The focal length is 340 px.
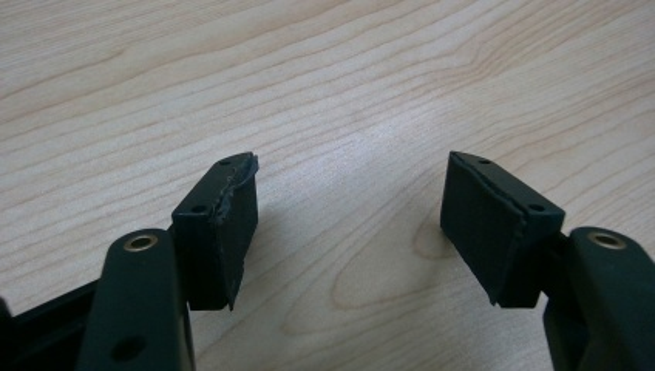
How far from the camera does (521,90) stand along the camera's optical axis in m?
0.136

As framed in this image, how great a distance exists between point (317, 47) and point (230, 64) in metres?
0.037

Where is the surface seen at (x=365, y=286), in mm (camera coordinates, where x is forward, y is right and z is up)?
(100, 11, -30)

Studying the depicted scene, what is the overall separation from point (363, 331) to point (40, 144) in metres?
0.128

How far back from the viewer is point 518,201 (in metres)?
0.069

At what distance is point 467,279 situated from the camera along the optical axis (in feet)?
0.333

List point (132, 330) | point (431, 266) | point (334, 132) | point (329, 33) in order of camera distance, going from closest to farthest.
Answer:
point (132, 330) < point (431, 266) < point (334, 132) < point (329, 33)

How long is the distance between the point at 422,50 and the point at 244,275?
11.7 cm

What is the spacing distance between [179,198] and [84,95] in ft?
0.207

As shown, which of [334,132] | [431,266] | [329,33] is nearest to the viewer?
[431,266]

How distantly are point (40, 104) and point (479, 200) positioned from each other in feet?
0.514

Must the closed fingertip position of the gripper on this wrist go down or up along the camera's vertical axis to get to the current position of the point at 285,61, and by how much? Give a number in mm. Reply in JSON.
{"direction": "up", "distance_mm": 47}

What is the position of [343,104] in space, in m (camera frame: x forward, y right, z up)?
(0.131, 0.006, 0.032)

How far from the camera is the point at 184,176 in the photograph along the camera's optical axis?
11.5cm

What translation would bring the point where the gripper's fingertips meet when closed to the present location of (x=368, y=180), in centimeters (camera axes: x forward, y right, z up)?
(0.8, 0.9, -0.3)

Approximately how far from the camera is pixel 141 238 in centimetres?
6.8

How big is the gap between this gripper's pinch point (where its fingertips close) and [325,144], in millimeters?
19

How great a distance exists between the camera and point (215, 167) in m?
0.087

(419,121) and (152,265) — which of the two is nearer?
(152,265)

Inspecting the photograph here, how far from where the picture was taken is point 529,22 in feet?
0.509

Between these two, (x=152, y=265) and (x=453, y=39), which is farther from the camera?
(x=453, y=39)

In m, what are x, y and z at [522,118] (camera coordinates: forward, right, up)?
(0.130, 0.076, 0.026)

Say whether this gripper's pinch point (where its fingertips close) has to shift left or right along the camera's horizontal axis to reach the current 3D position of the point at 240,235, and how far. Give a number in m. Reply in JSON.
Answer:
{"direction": "left", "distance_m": 0.026}

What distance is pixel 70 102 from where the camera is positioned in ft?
0.419

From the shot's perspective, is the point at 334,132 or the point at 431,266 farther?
the point at 334,132

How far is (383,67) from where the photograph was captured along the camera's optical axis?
0.140 metres
